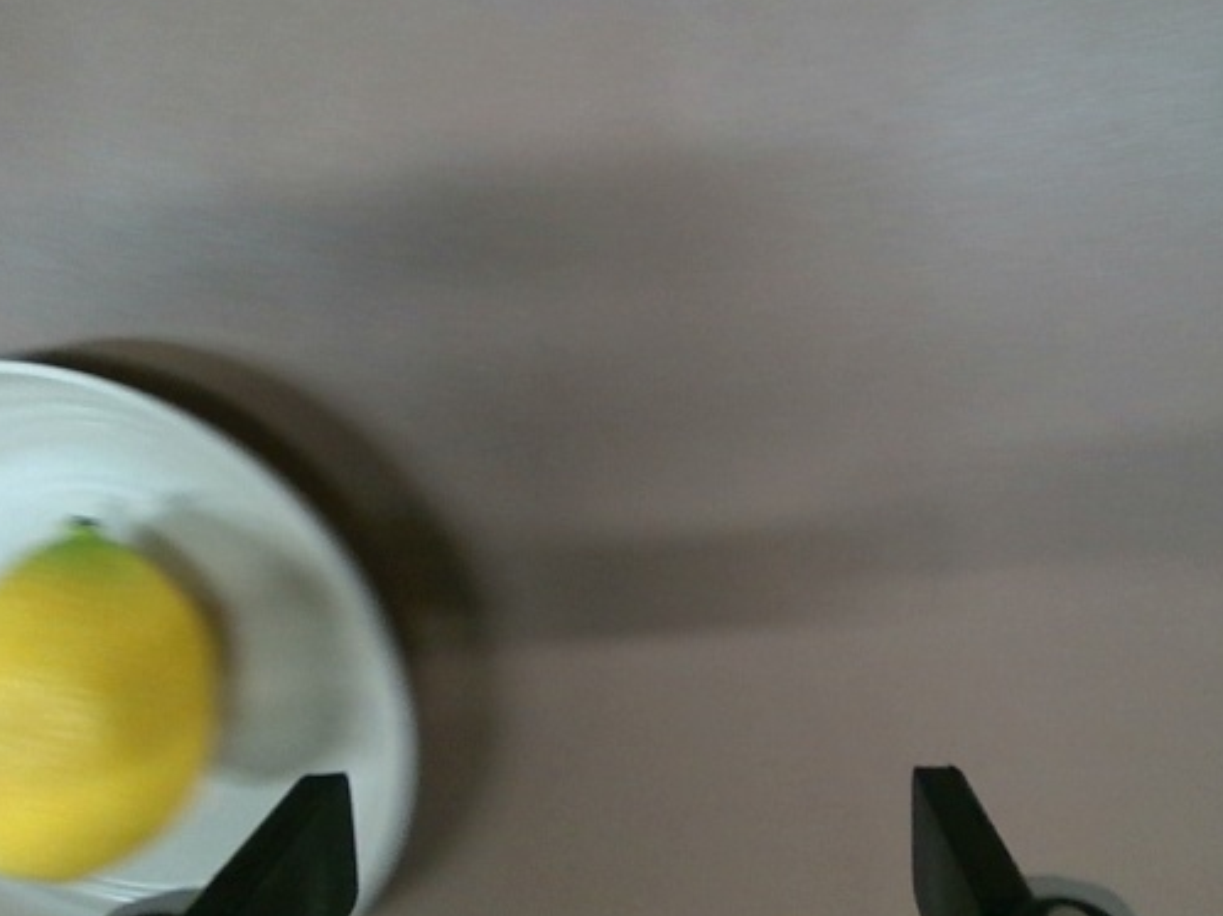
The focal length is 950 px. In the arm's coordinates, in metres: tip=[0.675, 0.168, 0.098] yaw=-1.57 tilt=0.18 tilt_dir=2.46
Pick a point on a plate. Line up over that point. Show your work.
Plate: pixel (18, 445)
Where the gripper would land: (699, 557)
Error right in the image ≈ -0.188 m
Error up in the image ≈ 0.032 m
Image right, in the arm's axes = (cos(yaw), sin(yaw)) = (cos(-1.57), sin(-1.57)) = (0.001, -1.000)
Image up, in the arm's axes = (-sin(yaw), cos(yaw)) = (1.000, 0.001)
Move = error right × image right + error up × image up = -0.188 × (0.001, -1.000) + 0.032 × (1.000, 0.001) = (0.032, 0.188) m
New position = tip + move = (0.675, 0.168) + (0.032, 0.188) = (0.707, 0.356) m
Distance to move = √(0.032² + 0.188²) = 0.191 m
Lined up before moving (within 0.02 m)? 0.191 ≥ 0.02, so no
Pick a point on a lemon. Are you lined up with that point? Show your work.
Lemon: pixel (67, 728)
Where the gripper would land: (699, 557)
Error right in the image ≈ -0.148 m
Error up in the image ≈ -0.027 m
Image right, in the arm's axes = (cos(yaw), sin(yaw)) = (cos(-1.57), sin(-1.57)) = (0.001, -1.000)
Image up, in the arm's axes = (-sin(yaw), cos(yaw)) = (1.000, 0.001)
Move = error right × image right + error up × image up = -0.148 × (0.001, -1.000) + (-0.027) × (1.000, 0.001) = (-0.027, 0.148) m
New position = tip + move = (0.675, 0.168) + (-0.027, 0.148) = (0.648, 0.316) m
Distance to move = √((-0.027)² + 0.148²) = 0.150 m
Lined up (within 0.02 m)? 0.150 ≥ 0.02, so no
